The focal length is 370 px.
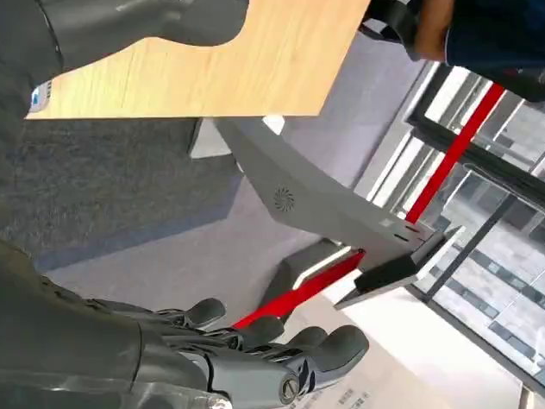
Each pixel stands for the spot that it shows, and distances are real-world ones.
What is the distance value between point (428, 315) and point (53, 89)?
3.681 metres

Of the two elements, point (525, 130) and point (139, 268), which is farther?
point (525, 130)

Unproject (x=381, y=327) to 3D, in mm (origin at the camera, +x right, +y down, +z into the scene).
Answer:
(925, 1047, 3180)

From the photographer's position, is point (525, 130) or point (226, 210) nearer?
point (226, 210)

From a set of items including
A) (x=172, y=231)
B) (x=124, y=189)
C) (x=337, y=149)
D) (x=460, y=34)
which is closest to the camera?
(x=460, y=34)

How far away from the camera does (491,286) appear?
10.589 ft

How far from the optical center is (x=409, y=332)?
3224 millimetres

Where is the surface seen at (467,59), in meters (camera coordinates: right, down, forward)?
(0.453, -0.336, 0.875)

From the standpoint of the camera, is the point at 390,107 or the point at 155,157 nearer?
the point at 155,157

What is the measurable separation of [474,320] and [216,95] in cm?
361.4

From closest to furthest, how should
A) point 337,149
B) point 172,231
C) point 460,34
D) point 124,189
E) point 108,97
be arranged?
point 108,97 → point 460,34 → point 124,189 → point 172,231 → point 337,149

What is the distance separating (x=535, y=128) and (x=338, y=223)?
2.594 m

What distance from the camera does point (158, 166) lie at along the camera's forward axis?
1668 millimetres

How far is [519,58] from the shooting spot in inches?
33.33

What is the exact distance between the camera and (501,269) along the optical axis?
3179mm

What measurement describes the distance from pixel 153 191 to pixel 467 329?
303.2 cm

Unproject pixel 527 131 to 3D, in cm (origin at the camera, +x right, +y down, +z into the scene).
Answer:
(204.3, -58.5, 302.6)

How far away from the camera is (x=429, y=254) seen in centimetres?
114.1

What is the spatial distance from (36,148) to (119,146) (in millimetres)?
304

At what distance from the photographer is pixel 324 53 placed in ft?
1.913

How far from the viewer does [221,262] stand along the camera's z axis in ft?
9.205

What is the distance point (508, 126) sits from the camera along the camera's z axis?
3081 mm

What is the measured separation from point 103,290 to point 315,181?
1.337m
